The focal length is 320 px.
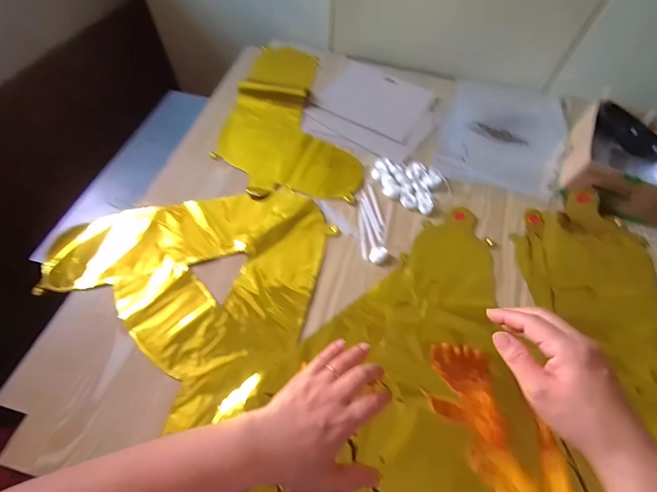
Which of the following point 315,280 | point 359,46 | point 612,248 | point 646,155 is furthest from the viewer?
point 359,46

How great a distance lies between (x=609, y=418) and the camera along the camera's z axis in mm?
233

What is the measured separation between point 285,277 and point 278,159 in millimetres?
223

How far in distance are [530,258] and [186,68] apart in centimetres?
101.2

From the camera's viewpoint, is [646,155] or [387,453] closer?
[387,453]

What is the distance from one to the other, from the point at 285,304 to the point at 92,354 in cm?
21.8

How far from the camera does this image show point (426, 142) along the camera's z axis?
57.3 cm

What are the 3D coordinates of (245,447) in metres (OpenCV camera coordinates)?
(-0.068, 0.165, 0.261)

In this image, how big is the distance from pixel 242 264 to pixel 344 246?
14.0cm

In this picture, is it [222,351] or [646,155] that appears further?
[646,155]

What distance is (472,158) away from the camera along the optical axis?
0.549 metres

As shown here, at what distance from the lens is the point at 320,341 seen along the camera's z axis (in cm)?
37.5

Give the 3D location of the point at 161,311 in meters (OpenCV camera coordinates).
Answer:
(-0.203, 0.080, 0.387)

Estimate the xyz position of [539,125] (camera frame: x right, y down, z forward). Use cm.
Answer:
(39.7, -22.7, 60.0)

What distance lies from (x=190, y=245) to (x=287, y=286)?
15.0cm

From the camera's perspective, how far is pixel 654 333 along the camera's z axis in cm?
41.0

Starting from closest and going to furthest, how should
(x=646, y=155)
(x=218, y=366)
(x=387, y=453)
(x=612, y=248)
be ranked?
(x=387, y=453)
(x=218, y=366)
(x=612, y=248)
(x=646, y=155)

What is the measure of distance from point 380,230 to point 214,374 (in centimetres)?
28.5

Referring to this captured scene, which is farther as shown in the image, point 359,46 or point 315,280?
point 359,46

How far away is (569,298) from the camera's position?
1.387 feet

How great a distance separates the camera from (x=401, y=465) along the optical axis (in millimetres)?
319

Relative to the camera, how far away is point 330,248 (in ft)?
1.462

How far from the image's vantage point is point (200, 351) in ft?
1.202
